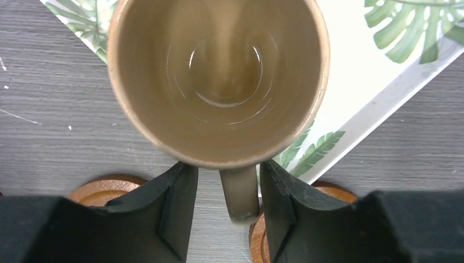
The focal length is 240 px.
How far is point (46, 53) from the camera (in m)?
0.178
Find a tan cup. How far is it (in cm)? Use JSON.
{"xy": [218, 62], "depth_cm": 16.1}
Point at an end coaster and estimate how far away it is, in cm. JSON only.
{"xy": [261, 244], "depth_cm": 20.0}
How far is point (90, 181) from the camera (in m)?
0.198
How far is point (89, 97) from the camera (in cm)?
18.5
